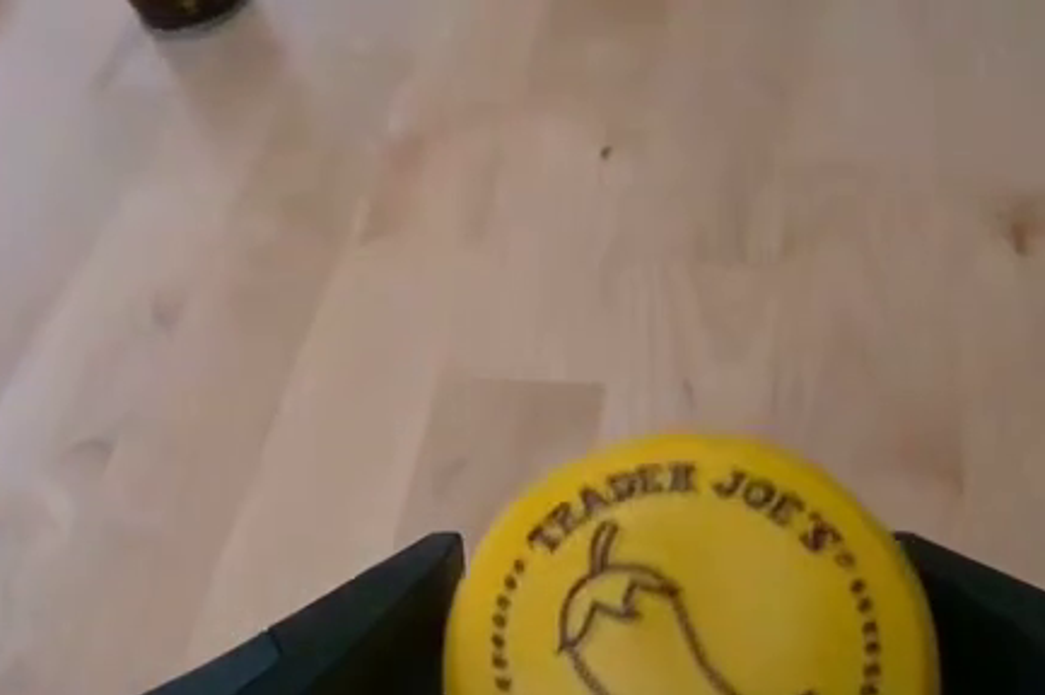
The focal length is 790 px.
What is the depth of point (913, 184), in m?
0.241
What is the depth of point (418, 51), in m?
0.304
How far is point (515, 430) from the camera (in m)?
0.214
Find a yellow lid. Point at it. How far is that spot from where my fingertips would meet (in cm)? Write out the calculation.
Where the fingertips would meet: pixel (665, 579), depth ≈ 11.0 cm
Yellow lid: pixel (696, 688), depth ≈ 6.9 cm
Ahead = object depth − fingertip depth = 6.9 − 11.0 = -4.1 cm
Right of the fingertips ≈ -0.1 cm
Down from the fingertips ≈ 0.3 cm
Straight-line distance = √(ahead² + right² + down²) = √((-4.1)² + (-0.1)² + 0.3²) = 4.1 cm
